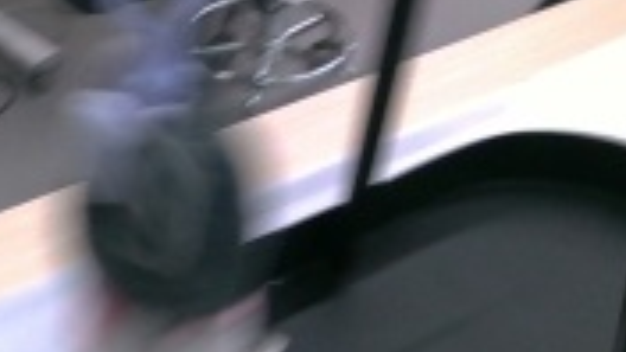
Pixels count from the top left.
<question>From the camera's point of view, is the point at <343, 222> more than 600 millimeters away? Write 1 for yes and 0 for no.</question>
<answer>0</answer>
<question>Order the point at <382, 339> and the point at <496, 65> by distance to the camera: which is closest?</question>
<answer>The point at <382, 339>.</answer>
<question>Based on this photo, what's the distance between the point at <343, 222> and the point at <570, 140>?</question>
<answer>Approximately 127 millimeters.</answer>
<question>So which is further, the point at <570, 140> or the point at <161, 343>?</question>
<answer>The point at <570, 140>.</answer>
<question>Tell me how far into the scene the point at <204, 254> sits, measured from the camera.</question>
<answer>Approximately 208 millimeters.</answer>
